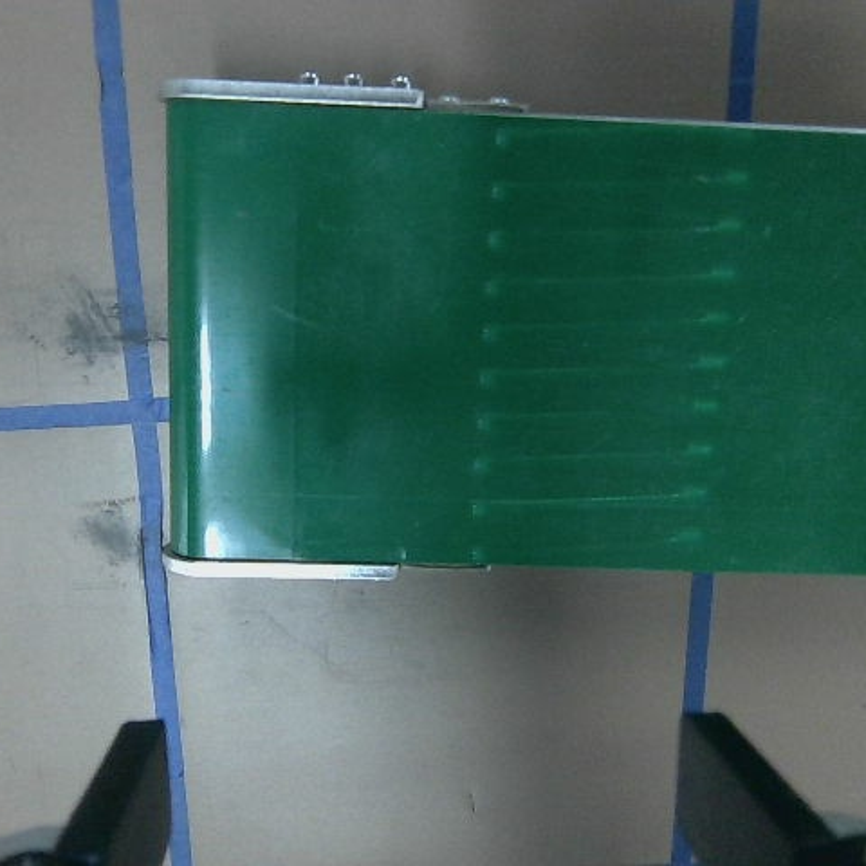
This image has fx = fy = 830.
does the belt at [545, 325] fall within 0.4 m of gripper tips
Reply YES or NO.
YES

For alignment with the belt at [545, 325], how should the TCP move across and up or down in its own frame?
0.052 m to the right / 0.081 m up

